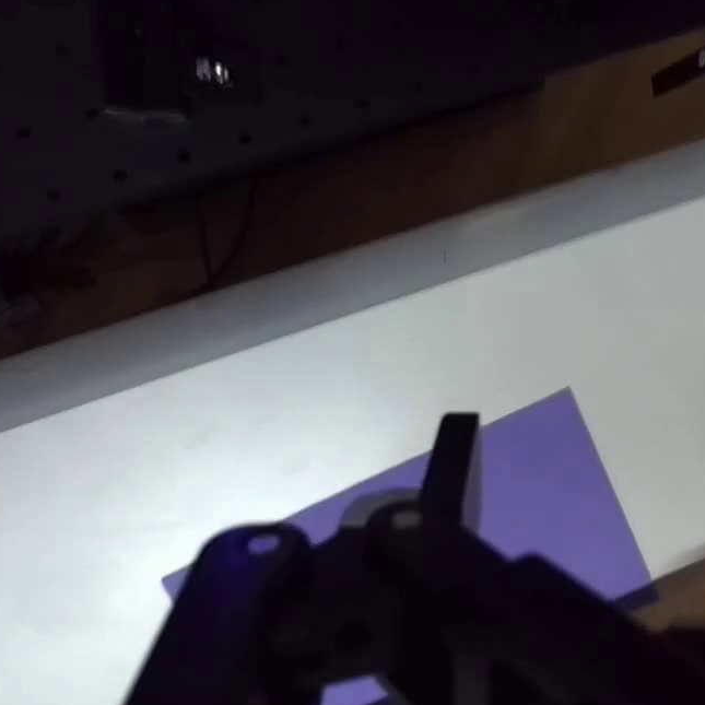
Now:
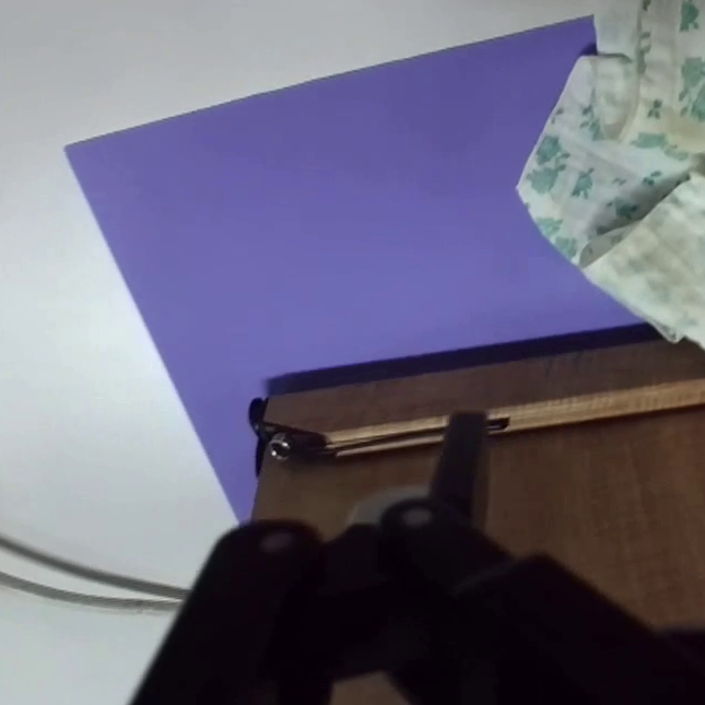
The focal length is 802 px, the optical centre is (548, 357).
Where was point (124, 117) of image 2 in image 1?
hidden
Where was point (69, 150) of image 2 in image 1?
[164, 582]
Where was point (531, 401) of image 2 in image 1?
hidden
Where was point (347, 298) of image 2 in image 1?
hidden
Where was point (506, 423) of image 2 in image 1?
out of view
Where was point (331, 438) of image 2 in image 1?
out of view
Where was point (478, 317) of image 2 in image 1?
hidden
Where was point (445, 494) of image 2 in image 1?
on the gripper
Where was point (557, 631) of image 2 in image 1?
on the gripper
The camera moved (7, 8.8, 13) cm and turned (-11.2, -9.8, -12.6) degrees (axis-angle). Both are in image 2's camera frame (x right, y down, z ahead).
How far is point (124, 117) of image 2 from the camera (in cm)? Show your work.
Match in image 1: hidden, so can't triangulate
Depth: about 36.2 cm
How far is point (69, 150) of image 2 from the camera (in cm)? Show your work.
Match in image 1: (164, 582)
Lens distortion: small
Corrected for the turn = (164, 582) rotated by (11.2, 9.8, 12.6) degrees = (308, 345)
Parallax in x = 308 - 69 = 239 px
Pixels from centre = 308 - 548 = -240 px
Depth = (focal length * move right - pixels from centre * move ahead) / parallax = (802 * 7 - (-240) * 13) / 239 = (5614 - (-3120)) / 239 = 8734 / 239 = 36.5 cm
